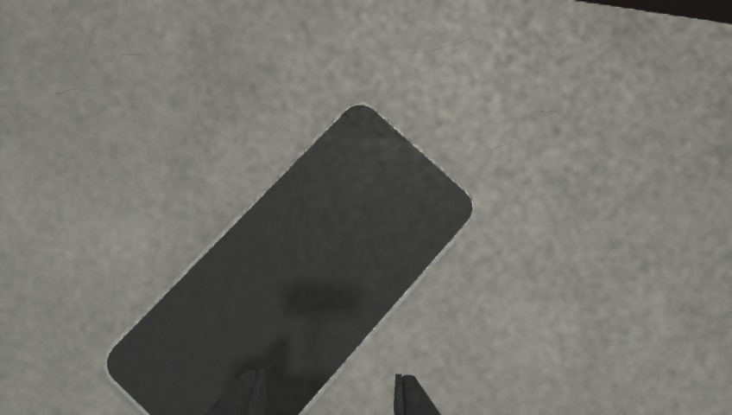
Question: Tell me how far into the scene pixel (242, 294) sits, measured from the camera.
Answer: 21.9 centimeters.

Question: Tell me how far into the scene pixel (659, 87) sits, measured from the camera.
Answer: 26.1 centimeters.

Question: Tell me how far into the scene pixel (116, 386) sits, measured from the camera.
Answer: 21.0 centimeters.

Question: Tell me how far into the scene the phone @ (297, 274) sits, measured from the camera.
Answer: 22.3 centimeters.

